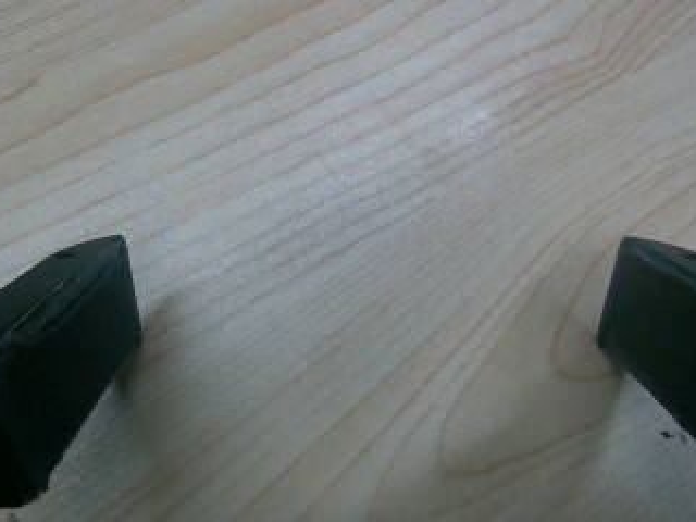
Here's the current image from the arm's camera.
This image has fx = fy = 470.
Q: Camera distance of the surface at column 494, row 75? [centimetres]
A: It's 12.4 cm away.
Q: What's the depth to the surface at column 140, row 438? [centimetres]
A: The surface at column 140, row 438 sits about 8.8 cm away.
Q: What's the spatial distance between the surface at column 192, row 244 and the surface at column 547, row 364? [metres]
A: I'd say 0.078 m.
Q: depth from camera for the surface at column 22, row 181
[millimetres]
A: Close to 108 mm.
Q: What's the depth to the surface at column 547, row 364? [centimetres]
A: Close to 9.5 cm.
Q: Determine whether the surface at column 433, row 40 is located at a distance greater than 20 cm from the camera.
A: no
